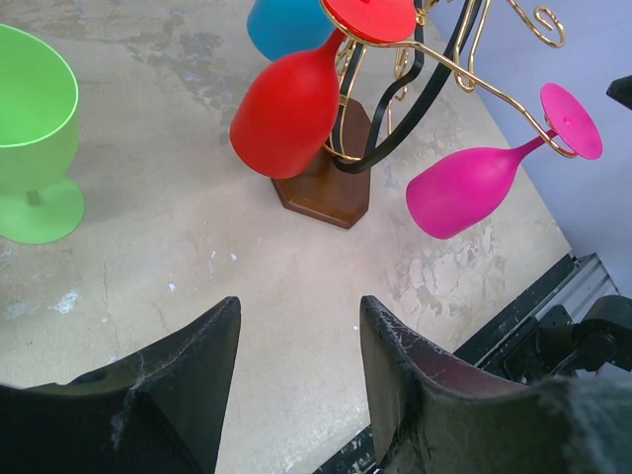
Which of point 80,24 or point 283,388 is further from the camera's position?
point 80,24

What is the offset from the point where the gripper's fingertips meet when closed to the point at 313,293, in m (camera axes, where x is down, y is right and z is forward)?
(0.037, 0.000, 0.298)

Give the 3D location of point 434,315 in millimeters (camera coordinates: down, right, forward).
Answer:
(102, 155, 520)

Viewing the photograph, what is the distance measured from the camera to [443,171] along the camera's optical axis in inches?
15.31

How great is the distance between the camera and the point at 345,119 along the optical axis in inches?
21.77

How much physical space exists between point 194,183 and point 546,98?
1.139 ft

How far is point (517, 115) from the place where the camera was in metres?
0.76

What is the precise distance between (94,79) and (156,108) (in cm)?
6.7

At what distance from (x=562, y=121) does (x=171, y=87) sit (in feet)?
1.34

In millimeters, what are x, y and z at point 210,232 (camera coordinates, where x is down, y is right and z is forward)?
(-8, -119, 414)

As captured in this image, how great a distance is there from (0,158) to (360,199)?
379 mm

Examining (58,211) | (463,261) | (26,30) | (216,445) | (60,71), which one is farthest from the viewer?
(463,261)

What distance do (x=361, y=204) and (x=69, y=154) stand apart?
338 millimetres

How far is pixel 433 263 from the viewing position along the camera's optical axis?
551 millimetres

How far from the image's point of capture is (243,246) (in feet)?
1.40

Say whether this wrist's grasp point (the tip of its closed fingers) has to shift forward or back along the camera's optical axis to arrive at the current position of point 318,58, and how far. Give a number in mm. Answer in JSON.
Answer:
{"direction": "forward", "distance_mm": 129}

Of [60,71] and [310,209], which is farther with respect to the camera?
[310,209]

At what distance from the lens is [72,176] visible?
36.8cm

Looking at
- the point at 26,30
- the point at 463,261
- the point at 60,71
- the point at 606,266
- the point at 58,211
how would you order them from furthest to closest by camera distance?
the point at 606,266
the point at 463,261
the point at 26,30
the point at 58,211
the point at 60,71

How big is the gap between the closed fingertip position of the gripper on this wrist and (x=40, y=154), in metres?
0.19

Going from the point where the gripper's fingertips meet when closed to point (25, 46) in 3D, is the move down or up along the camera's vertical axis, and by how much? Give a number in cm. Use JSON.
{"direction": "up", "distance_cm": 14.4}

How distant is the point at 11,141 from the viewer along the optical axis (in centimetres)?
28.3

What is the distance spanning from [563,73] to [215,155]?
647 millimetres

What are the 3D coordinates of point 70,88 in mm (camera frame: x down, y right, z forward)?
(-95, -156, 236)

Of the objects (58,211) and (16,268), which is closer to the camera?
(16,268)

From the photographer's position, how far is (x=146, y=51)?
45.6cm

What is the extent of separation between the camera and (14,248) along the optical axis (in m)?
0.33
